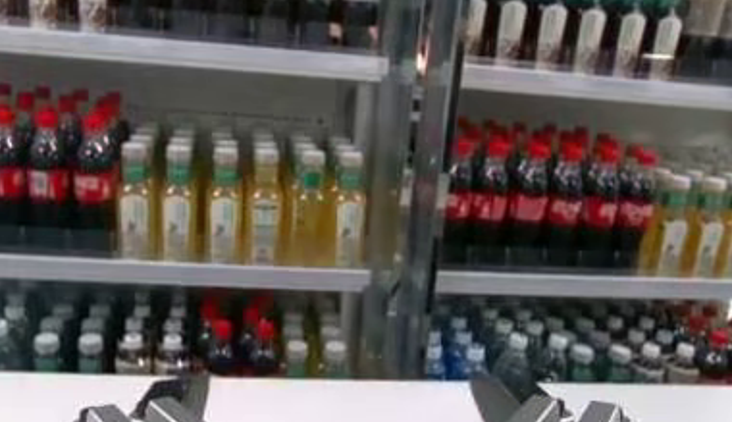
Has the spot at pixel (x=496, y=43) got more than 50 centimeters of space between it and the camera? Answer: Yes
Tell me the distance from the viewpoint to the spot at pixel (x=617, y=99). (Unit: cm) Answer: Approximately 116.5 centimeters.
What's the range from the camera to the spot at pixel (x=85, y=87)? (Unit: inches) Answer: That's 49.3 inches.
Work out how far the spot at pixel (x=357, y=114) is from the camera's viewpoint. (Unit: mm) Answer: It's about 1375 millimeters away.
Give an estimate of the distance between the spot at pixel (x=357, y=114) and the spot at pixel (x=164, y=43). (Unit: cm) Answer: 50.0 centimeters or so.
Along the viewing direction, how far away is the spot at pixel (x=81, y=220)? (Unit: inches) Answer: It's about 39.8 inches away.
